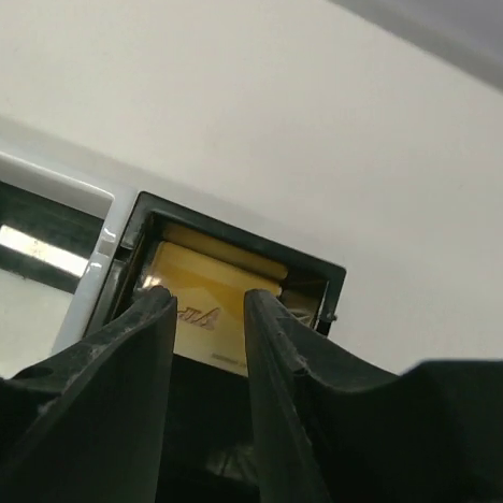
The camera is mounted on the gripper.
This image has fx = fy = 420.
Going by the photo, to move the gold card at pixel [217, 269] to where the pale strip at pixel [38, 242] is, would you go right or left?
Left

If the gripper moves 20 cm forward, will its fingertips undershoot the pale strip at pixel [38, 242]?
No

